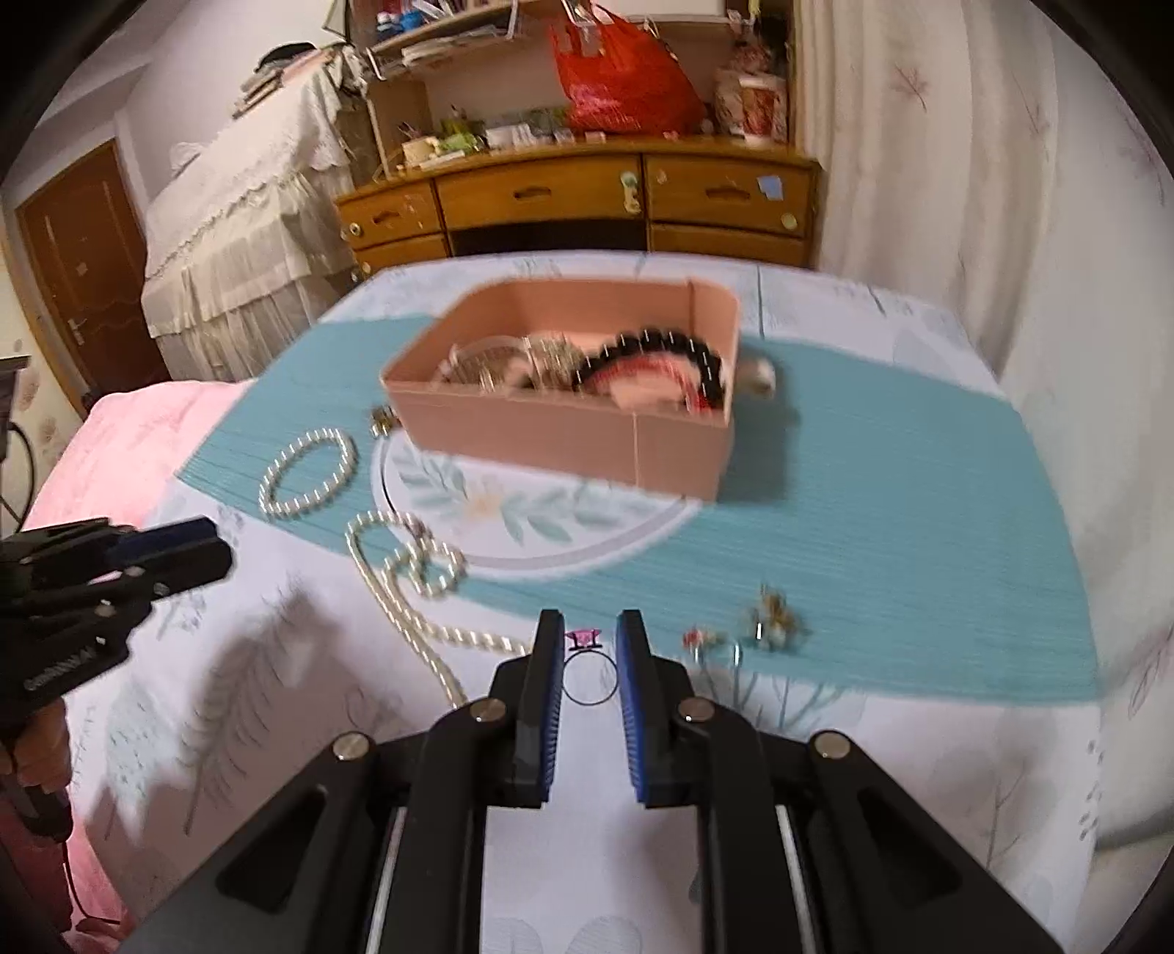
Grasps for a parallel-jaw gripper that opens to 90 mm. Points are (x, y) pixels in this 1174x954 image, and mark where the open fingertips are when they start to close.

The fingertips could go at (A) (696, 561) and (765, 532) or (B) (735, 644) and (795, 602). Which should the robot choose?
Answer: B

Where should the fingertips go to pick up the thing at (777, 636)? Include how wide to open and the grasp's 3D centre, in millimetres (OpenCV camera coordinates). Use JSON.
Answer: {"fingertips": [[730, 646], [804, 608]], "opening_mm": 34, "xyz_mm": [67, 44, 153]}

